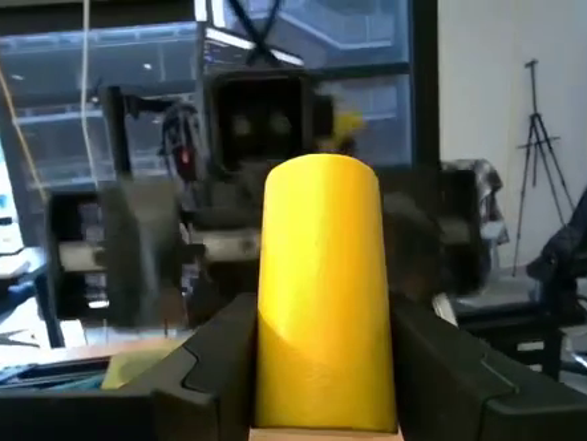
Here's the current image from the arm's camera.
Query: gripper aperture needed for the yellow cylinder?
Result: approximately 0.028 metres
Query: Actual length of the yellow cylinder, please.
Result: approximately 0.060 metres
